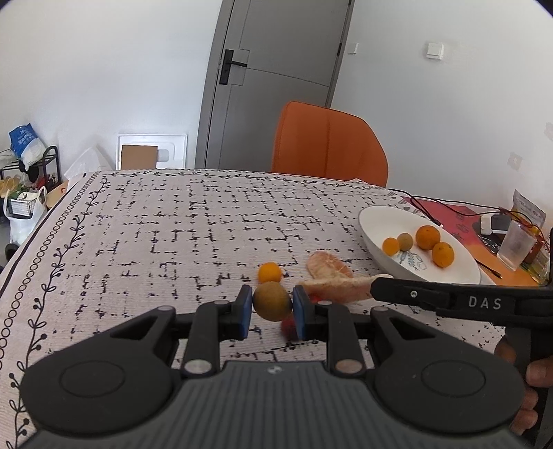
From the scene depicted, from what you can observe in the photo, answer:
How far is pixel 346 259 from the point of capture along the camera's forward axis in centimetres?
31.1

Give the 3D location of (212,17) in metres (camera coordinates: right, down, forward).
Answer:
(-0.371, -1.294, 1.128)

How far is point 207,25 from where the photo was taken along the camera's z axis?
45.37 inches

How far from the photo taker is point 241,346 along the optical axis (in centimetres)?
18.4

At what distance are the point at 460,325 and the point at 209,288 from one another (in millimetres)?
293

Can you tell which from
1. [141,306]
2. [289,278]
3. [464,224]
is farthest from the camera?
[464,224]

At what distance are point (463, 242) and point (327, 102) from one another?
1.535 metres

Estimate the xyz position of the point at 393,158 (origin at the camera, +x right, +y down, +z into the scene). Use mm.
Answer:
(618, -372, 1191)

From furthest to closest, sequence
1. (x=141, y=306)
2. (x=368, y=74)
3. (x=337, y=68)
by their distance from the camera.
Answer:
(x=337, y=68) → (x=368, y=74) → (x=141, y=306)

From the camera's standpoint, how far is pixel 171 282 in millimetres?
220

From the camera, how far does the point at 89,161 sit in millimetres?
1179

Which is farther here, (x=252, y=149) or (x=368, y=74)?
(x=252, y=149)

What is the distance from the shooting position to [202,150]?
158.9 cm

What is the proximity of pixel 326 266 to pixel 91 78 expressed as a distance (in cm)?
174.0

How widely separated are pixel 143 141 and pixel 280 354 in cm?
162.8

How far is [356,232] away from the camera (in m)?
0.375

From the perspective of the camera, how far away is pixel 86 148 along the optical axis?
4.265ft

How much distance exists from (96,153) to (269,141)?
114.1cm

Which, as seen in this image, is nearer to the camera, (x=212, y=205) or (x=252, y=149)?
(x=212, y=205)

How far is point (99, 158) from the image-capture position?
47.66 inches

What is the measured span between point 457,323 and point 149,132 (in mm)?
1724

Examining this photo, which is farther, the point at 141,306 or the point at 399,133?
the point at 399,133

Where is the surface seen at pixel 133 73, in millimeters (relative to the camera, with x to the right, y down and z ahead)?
(-856, -959, 1176)
